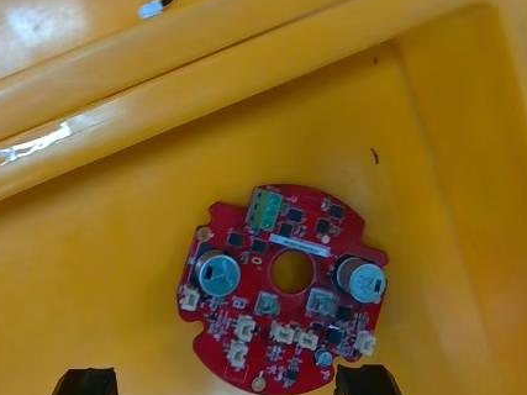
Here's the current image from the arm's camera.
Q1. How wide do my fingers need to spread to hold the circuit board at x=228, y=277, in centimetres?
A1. 9 cm

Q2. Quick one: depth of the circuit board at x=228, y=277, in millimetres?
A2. 189 mm

